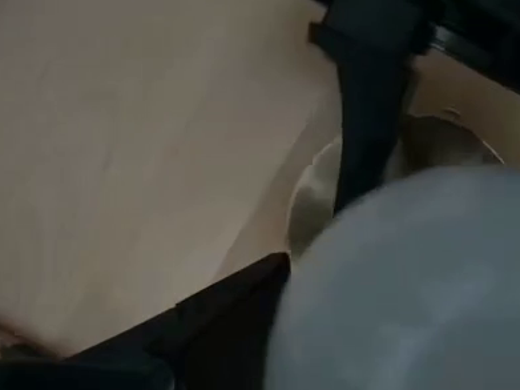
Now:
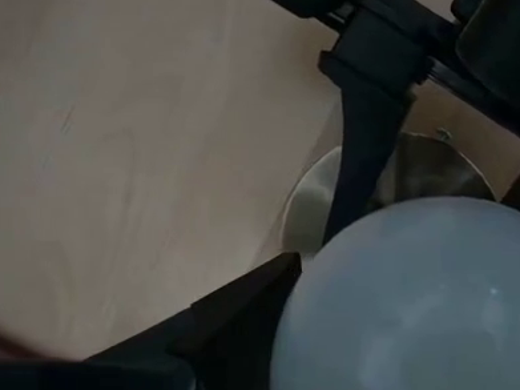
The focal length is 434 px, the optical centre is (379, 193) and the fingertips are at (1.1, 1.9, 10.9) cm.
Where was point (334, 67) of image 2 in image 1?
[327, 37]
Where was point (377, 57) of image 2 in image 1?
[372, 25]
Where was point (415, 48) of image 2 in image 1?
[414, 9]
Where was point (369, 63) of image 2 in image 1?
[364, 31]
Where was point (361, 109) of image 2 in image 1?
[360, 81]
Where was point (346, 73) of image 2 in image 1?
[341, 44]
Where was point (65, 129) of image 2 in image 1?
[39, 89]
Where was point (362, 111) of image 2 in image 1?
[361, 83]
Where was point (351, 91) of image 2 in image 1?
[348, 62]
